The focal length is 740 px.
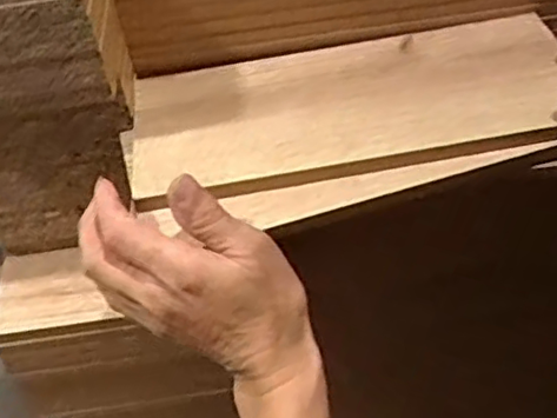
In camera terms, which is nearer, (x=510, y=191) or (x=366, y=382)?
(x=510, y=191)

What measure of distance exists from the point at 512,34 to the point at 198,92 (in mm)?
234

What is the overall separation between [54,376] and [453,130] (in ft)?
1.177

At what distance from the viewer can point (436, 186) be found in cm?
45.6

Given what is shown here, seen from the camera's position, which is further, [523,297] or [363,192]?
[523,297]

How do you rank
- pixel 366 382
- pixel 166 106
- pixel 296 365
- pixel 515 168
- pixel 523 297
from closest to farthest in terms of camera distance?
pixel 296 365, pixel 515 168, pixel 166 106, pixel 523 297, pixel 366 382

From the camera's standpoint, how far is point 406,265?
54.2cm

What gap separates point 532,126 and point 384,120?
9.2 centimetres

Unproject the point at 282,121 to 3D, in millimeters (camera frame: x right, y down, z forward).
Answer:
(2, -58, 493)

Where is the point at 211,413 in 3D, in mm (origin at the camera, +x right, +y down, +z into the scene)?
(-60, 183, 668)

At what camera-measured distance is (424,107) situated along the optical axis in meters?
0.483

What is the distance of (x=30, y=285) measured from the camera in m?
0.580

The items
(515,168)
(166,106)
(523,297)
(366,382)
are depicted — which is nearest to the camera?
(515,168)

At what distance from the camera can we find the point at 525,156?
0.461m

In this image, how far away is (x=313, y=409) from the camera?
1.354ft

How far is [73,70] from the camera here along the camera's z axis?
448 mm

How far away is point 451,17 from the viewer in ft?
1.823

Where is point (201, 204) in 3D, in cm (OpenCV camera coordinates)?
(-4.2, -0.3, 40.9)

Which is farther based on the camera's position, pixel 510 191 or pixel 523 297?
pixel 523 297

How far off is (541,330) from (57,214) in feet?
1.329

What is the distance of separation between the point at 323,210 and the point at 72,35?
0.181 metres

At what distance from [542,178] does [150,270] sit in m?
0.256

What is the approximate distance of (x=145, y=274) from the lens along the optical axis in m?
0.411
